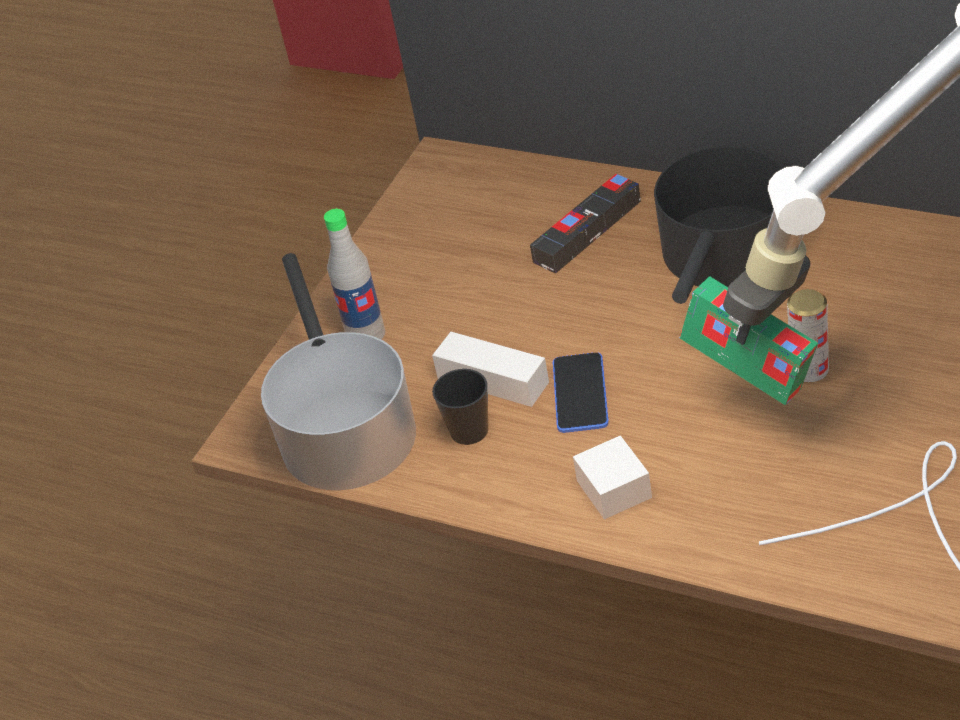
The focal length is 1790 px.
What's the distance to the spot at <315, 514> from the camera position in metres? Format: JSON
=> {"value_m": 3.62}
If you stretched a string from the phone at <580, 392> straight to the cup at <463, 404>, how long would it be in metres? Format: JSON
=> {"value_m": 0.17}
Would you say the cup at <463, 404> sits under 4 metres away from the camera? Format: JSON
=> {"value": true}
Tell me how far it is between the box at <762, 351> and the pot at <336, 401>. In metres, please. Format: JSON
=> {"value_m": 0.65}
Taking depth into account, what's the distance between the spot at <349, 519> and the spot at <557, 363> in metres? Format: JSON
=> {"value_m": 1.13}
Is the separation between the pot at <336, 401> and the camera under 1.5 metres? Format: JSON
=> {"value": false}
